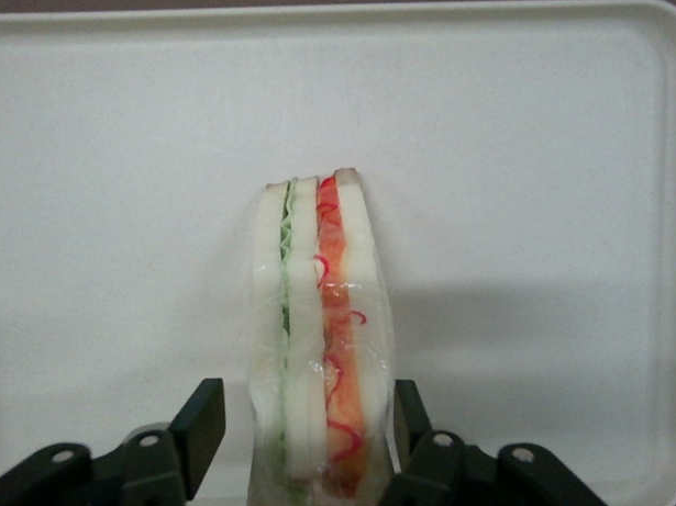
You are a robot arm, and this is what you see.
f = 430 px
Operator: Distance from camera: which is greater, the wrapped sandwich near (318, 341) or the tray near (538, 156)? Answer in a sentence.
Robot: The tray is more distant.
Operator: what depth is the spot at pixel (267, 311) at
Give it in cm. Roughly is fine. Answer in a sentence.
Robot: The camera is 16 cm from the spot at pixel (267, 311).
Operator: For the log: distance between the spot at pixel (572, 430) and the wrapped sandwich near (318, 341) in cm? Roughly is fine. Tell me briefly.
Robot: ~17 cm
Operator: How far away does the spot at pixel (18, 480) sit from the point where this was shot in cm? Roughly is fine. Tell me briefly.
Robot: 10 cm.
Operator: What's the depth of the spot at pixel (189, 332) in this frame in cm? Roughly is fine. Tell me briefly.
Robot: About 22 cm from the camera.
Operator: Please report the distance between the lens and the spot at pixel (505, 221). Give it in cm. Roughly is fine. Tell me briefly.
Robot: Roughly 22 cm.
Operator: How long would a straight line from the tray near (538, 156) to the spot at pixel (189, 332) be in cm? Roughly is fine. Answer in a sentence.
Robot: It's about 20 cm.
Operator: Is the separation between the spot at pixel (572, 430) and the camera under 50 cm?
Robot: Yes.
